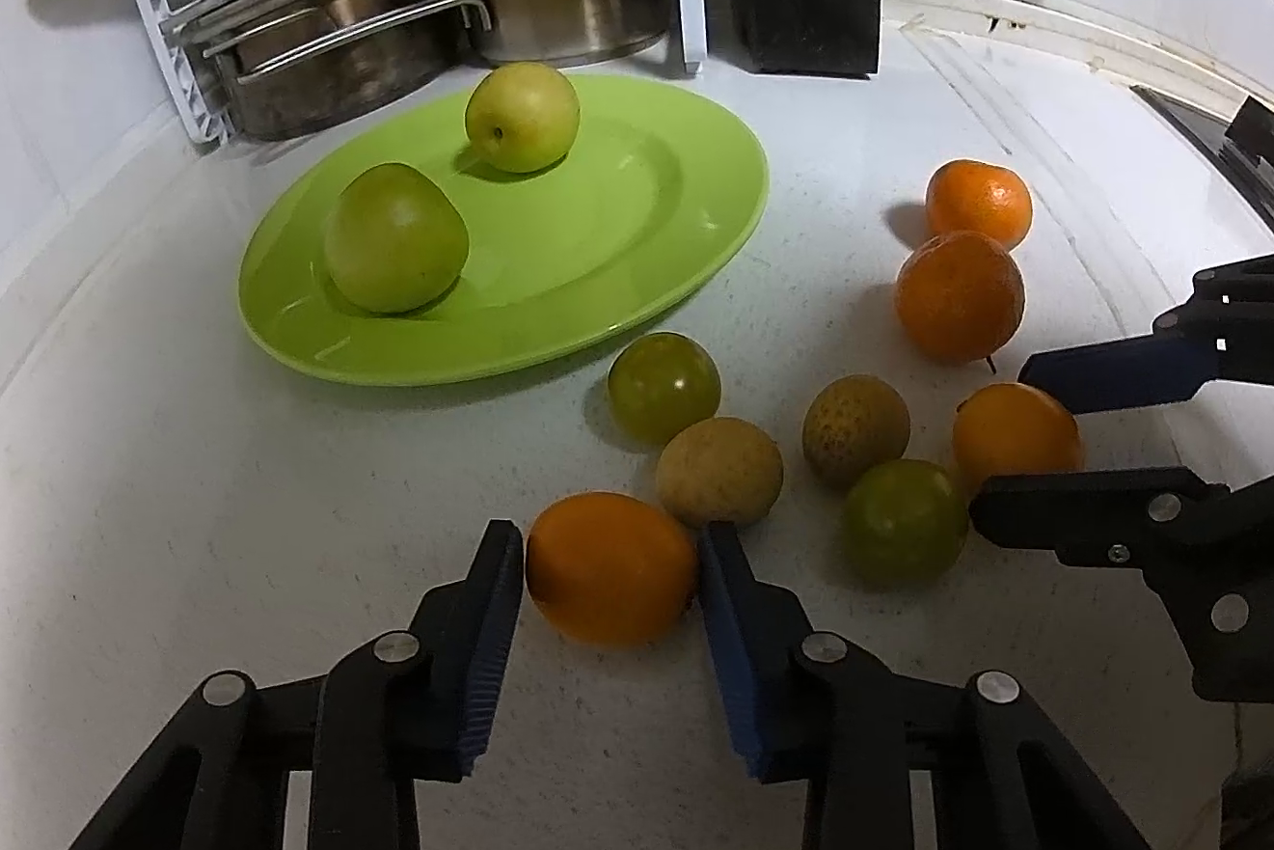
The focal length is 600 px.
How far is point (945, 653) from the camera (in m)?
0.11
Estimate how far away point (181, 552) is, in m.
0.15
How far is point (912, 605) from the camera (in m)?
0.12
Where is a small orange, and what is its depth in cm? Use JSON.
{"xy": [611, 566], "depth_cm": 10.7}
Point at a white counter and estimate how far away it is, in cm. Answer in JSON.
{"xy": [134, 552], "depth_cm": 14.8}
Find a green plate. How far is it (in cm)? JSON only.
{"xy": [664, 272], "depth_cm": 17.8}
